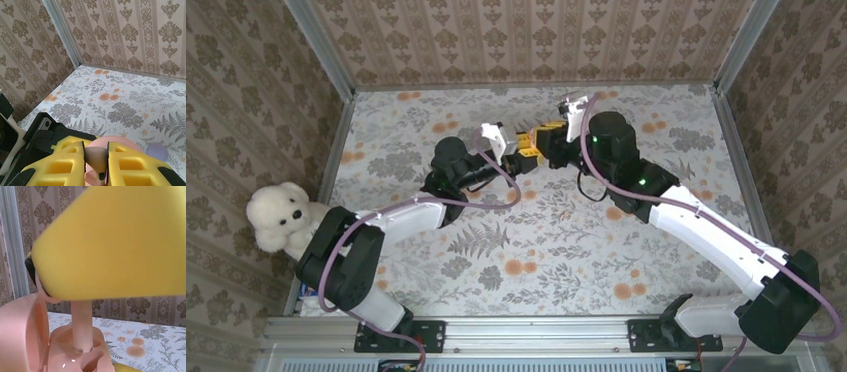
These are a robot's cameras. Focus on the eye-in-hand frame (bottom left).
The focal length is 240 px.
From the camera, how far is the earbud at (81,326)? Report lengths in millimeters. 73 mm.
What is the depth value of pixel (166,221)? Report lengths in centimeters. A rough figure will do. 4 cm.
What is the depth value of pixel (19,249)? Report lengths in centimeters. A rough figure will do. 77 cm.
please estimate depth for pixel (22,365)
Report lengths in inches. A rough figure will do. 2 in.
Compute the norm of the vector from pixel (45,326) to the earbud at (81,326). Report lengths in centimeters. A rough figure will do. 2 cm.
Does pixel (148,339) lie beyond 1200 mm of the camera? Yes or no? No.
